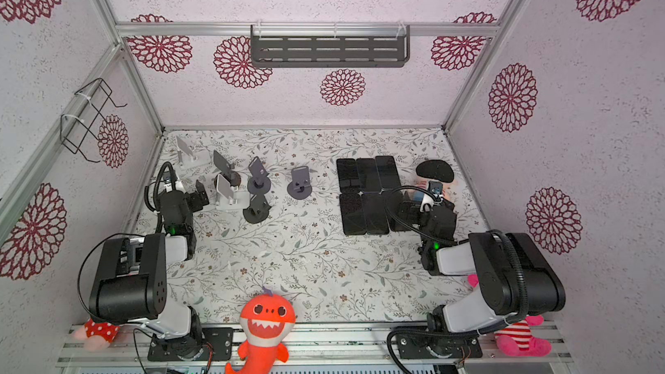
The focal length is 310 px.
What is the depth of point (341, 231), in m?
0.950
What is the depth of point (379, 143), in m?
1.192
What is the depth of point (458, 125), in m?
1.238
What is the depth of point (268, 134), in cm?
122.0
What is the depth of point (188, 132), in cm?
123.6
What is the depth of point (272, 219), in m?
0.983
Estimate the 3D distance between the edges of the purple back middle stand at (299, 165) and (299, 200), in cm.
13.2
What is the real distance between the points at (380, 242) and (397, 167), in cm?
30.8
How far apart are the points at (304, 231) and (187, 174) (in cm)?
46.9
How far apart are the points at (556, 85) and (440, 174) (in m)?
0.369
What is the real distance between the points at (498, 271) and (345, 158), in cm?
70.3
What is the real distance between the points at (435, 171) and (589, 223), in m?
0.375
